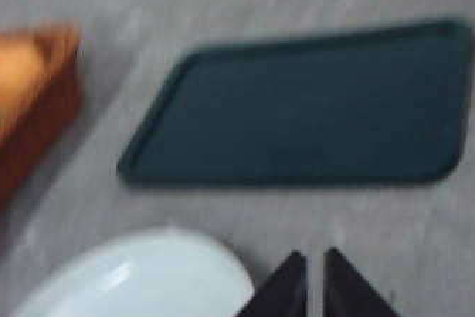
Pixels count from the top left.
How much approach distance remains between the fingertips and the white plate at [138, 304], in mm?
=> 228 mm
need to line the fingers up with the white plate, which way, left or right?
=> left
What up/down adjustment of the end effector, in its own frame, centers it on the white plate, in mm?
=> down: 182 mm
